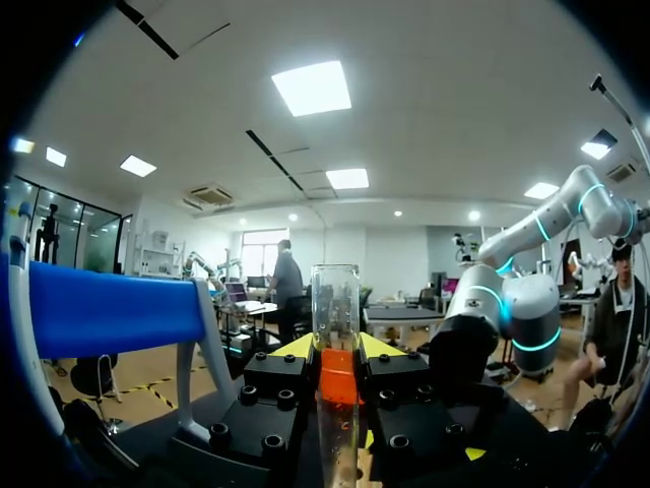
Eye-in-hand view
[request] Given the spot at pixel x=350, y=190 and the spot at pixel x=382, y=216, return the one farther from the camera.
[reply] spot at pixel x=382, y=216
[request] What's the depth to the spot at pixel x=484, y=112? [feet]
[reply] 4.7
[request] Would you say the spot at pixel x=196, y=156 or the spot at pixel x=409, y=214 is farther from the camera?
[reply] spot at pixel x=409, y=214
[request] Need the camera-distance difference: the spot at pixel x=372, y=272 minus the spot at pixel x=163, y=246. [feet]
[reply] 5.7
